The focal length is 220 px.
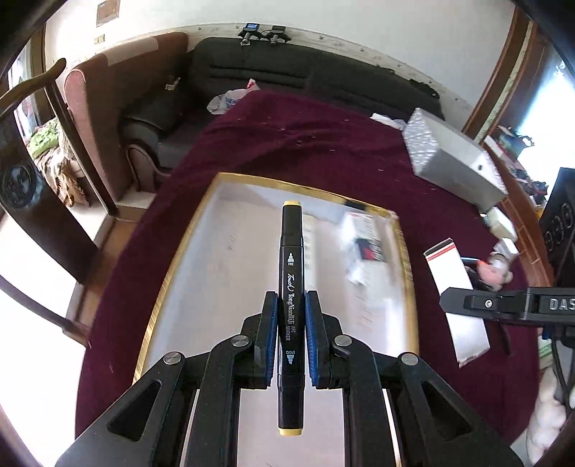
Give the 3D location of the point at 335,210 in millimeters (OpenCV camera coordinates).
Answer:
(60, -42, 269)

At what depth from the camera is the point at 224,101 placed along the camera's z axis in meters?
0.99

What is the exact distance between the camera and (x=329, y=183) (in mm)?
329

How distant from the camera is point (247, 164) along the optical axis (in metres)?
0.30

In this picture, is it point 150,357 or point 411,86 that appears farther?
point 411,86

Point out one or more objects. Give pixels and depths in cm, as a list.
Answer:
- maroon-covered worktop (288, 144): 34.5 cm
- black art marker (291, 287): 11.1 cm
- gold-rimmed white tray (169, 284): 15.8 cm

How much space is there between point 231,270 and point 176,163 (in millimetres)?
983

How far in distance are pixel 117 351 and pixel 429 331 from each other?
13.68 inches

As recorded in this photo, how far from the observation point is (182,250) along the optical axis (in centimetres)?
17.5

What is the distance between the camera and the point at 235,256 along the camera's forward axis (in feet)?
0.74

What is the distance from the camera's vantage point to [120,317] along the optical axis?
0.16m

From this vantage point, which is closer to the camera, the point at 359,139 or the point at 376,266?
the point at 376,266

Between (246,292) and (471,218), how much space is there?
1.739 feet

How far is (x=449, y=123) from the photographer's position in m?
1.19

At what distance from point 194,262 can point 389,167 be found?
400 millimetres

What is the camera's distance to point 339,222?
0.909 feet

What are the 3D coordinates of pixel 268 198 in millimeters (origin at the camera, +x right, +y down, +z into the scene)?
(-24, -55, 264)

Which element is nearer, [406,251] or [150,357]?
[150,357]
